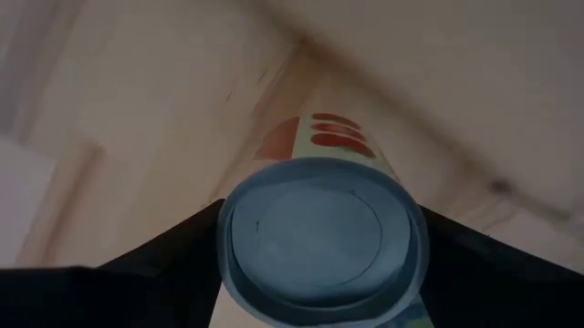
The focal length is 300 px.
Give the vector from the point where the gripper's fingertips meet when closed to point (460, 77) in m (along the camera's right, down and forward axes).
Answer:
(0.068, -0.061, 0.029)

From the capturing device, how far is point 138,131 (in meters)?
0.175

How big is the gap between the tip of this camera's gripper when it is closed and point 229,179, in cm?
9.3

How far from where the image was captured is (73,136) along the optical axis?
174 millimetres

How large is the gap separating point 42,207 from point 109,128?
7.3 cm

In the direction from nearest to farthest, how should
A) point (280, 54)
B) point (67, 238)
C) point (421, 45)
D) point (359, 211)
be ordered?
point (359, 211) → point (421, 45) → point (280, 54) → point (67, 238)

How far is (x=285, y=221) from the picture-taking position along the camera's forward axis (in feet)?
0.286

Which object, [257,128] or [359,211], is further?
[257,128]

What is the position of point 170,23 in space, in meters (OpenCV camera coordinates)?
(-0.066, -0.077, 0.157)

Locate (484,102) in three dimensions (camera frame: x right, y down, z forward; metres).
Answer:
(0.093, -0.031, 0.143)

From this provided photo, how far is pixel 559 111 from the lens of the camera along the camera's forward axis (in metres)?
0.139

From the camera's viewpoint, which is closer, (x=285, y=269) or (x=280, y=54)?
(x=285, y=269)

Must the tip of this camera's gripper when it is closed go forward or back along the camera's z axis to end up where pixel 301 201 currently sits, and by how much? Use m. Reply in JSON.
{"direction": "back", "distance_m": 0.025}

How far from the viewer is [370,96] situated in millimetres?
174

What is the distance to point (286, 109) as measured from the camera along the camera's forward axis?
0.174 metres

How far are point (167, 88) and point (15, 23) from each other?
0.081 metres

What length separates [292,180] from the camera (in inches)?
3.23

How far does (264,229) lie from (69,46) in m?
0.157

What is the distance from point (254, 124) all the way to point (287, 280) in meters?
0.105

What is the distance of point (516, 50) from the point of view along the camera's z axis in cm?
12.7

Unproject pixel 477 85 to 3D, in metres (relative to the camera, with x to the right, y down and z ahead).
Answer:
(0.086, -0.038, 0.138)

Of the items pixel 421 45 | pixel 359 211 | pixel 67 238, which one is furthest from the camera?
pixel 67 238

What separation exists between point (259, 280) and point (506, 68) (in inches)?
5.42

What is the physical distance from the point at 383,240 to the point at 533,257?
3.5 cm

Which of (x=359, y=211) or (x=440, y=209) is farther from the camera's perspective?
(x=440, y=209)

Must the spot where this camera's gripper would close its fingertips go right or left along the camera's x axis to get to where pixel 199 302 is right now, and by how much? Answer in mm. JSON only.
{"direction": "left", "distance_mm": 34}

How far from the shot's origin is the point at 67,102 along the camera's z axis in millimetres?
168
